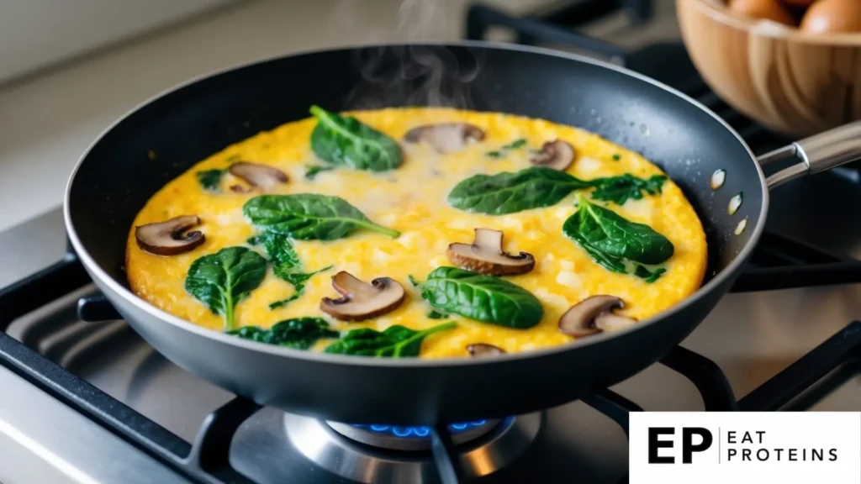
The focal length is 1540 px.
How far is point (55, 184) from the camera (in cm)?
81.8
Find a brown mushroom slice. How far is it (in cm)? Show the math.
Position in the image: (362, 297)
Opposite edges: (320, 302), (405, 292)
Size in the image = √((405 − 320)² + (302 − 292)²) = 86 px
True size ≈ 3.7 cm
Depth = focal length × true size ÷ size in the image = 1540 × 3.7 ÷ 86 = 66.3 cm
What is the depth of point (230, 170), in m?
0.771
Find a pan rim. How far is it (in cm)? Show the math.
Position in the image: (409, 360)
Opposite edges: (73, 247), (765, 216)
Size in the image = √((765 − 73)² + (247 − 216)²) = 693 px
True size ≈ 26.1 cm
Depth = focal length × true size ÷ size in the image = 1540 × 26.1 ÷ 693 = 58.0 cm
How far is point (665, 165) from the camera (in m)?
0.770
